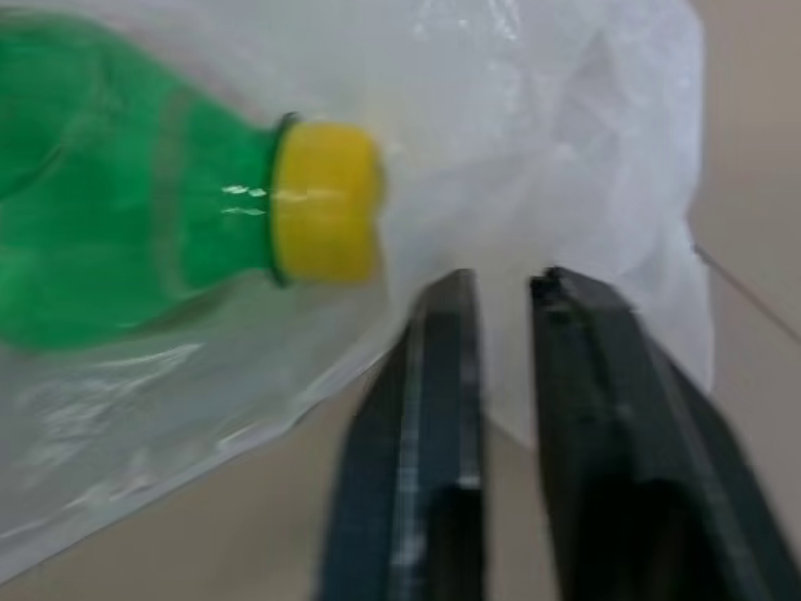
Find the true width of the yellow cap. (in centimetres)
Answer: 1.8
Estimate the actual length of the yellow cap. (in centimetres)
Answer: 2.9
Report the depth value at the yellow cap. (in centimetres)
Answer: 10.0
